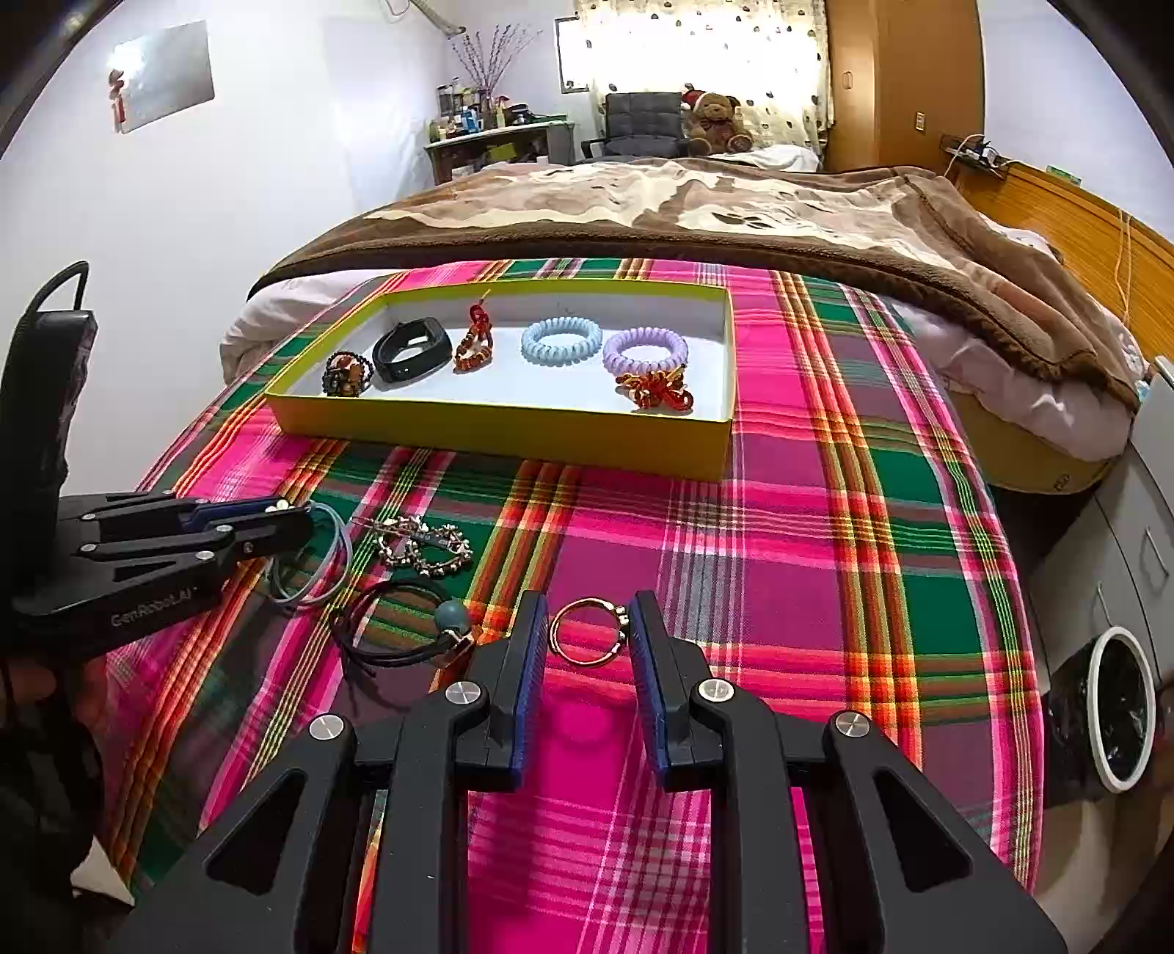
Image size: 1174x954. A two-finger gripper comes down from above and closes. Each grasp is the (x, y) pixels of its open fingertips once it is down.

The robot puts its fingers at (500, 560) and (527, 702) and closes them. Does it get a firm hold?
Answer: No

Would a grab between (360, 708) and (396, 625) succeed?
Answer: Yes

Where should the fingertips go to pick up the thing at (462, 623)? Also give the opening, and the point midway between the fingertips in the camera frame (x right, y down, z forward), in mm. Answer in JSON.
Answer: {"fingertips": [[398, 632], [404, 710]], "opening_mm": 30, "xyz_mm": [-63, 61, 139]}

